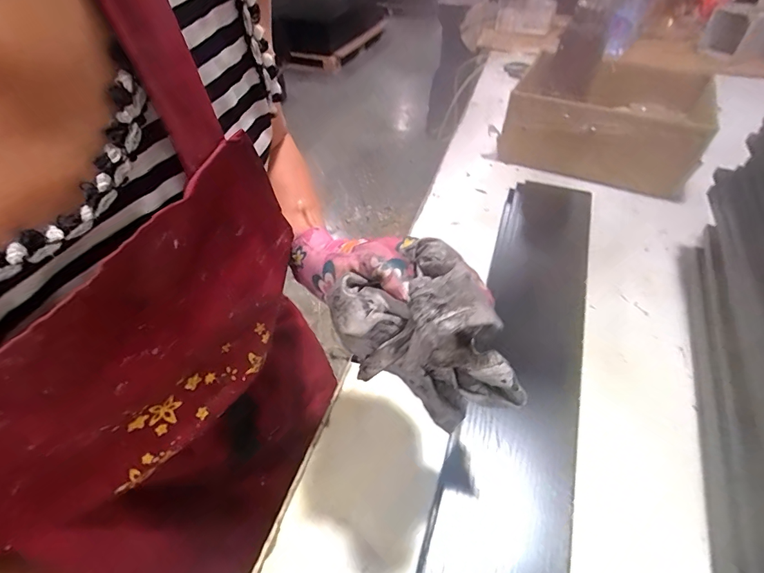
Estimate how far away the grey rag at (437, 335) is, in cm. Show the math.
Edge pixels: (406, 238), (486, 405)
True size ≈ 12.0 cm
Size in pixels = √((486 - 406)² + (405 - 238)²) = 185 px
Focal length ≈ 410 px
Depth = focal length × true size / size in pixels = 410 × 12.0 / 185 = 26.6 cm
